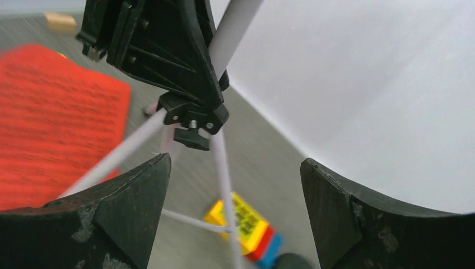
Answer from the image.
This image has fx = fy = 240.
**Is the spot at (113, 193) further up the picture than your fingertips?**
No.

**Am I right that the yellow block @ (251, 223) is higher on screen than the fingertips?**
No.

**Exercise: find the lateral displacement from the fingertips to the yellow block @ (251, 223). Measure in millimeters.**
26 millimeters to the right.

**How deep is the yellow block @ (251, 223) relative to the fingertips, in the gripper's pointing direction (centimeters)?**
Looks like 7.1 centimeters.

